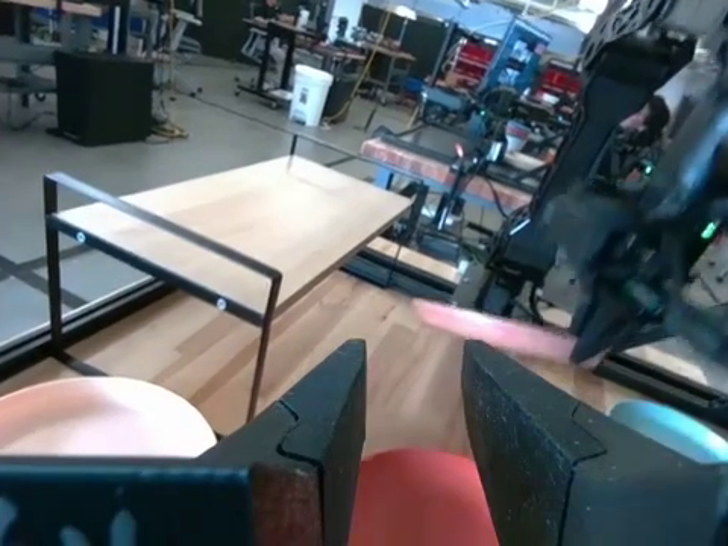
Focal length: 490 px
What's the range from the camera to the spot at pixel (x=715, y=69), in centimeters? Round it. 29
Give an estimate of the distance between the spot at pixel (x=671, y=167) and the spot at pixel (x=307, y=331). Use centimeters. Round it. 42
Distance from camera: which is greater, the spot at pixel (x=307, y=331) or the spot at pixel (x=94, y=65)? spot at pixel (x=94, y=65)
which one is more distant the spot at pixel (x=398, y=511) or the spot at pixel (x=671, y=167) spot at pixel (x=398, y=511)
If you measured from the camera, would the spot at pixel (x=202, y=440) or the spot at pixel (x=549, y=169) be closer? spot at pixel (x=202, y=440)
